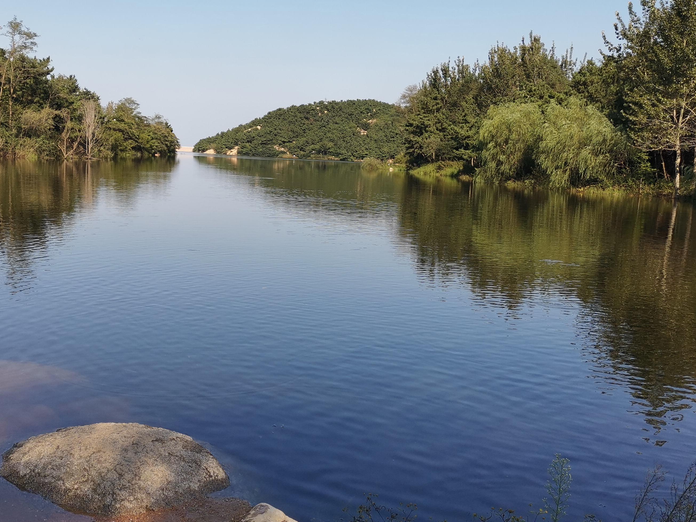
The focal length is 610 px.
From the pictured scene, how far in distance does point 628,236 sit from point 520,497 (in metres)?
31.5

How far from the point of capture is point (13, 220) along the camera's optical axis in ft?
110

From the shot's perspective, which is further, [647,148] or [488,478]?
[647,148]

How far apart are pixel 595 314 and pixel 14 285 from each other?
19.6 metres

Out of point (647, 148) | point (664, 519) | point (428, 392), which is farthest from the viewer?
point (647, 148)

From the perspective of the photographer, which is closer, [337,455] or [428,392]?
[337,455]

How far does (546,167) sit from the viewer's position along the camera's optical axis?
67.7m

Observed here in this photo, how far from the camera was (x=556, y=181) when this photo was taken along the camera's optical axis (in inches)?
2650

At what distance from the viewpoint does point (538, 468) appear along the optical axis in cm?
1070

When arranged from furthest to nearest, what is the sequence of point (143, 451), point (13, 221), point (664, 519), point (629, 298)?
point (13, 221) > point (629, 298) > point (143, 451) > point (664, 519)

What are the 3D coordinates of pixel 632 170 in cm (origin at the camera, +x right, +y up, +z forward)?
(3102, 1003, 6977)

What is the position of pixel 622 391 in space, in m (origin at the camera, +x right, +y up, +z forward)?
(6.22, -2.97, 14.58)

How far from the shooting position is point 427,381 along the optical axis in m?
14.4

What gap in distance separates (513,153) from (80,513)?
238ft

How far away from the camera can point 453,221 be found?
1707 inches

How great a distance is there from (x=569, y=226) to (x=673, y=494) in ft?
109

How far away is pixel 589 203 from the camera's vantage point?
188 feet

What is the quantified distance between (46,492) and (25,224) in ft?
92.9

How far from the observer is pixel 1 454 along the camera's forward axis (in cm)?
962

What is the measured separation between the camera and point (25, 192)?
1869 inches

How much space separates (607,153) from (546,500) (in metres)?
62.5

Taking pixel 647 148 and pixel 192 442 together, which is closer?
pixel 192 442

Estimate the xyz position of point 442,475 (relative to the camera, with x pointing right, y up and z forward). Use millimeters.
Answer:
(1513, -3494, 10234)
